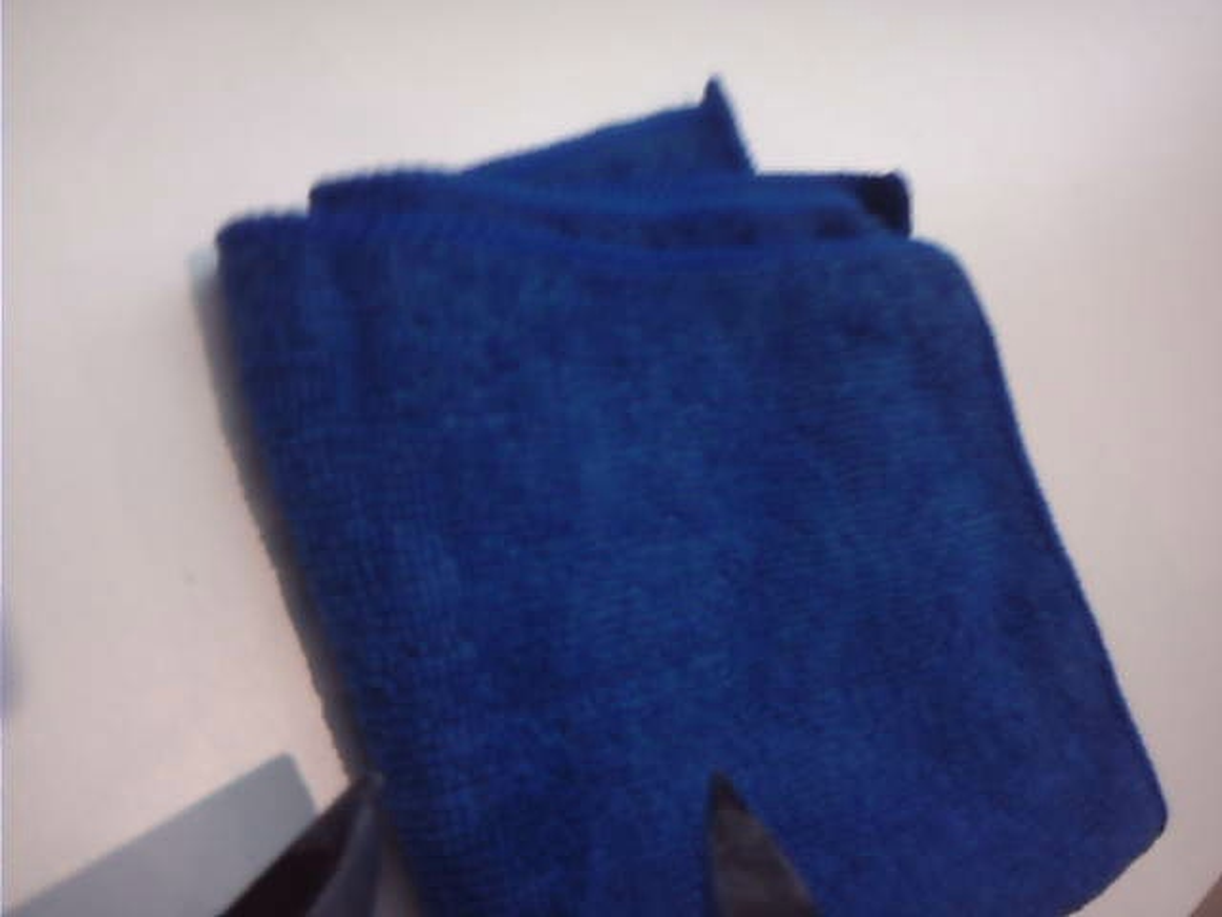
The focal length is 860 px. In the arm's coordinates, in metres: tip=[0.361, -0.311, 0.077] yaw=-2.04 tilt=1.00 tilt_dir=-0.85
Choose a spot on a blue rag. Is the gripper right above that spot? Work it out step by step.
Blue rag: pixel (669, 518)
Spot straight below the gripper: (445, 807)
Offset right in the picture ≈ 0.035 m
Offset up in the picture ≈ 0.047 m
Picture right, in the arm's axes = (cos(yaw), sin(yaw)) = (cos(-2.04), sin(-2.04)) = (-0.452, -0.892)
Picture up, in the arm's axes = (-sin(yaw), cos(yaw)) = (0.892, -0.452)
Move = offset right × picture right + offset up × picture up = 0.035 × (-0.452, -0.892) + 0.047 × (0.892, -0.452) = (0.026, -0.052) m
New position = tip + move = (0.361, -0.311) + (0.026, -0.052) = (0.387, -0.363) m
Distance to move = √(0.026² + (-0.052)²) = 0.058 m
Lined up (within 0.02 m)? 0.058 ≥ 0.02, so no
